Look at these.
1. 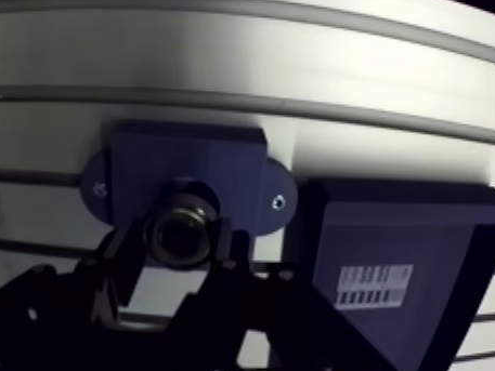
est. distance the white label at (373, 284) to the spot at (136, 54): 199 millimetres.
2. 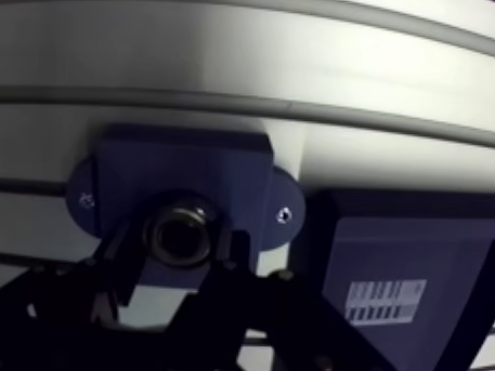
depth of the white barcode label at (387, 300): 236 millimetres.
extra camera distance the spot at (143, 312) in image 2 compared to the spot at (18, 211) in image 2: 34 millimetres.
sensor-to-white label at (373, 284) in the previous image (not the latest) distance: 256 millimetres.
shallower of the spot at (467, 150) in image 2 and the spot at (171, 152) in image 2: The spot at (171, 152) in image 2.
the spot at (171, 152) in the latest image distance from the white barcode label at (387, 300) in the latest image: 158 millimetres.
